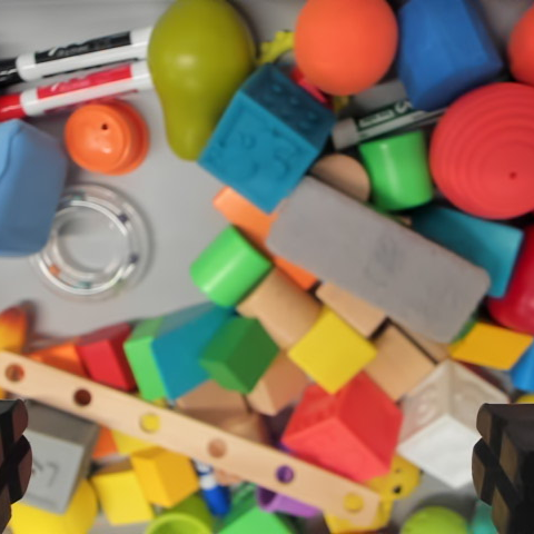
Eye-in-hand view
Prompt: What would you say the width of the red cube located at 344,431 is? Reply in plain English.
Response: Around 7.2 cm across.

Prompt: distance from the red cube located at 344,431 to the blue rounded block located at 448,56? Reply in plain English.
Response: Roughly 23.8 cm.

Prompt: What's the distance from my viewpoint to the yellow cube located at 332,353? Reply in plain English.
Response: That's 38.4 cm.

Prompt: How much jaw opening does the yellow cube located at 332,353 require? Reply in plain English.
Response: My estimate is 4.4 cm.

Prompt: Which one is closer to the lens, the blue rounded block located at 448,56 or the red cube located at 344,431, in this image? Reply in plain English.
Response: the blue rounded block

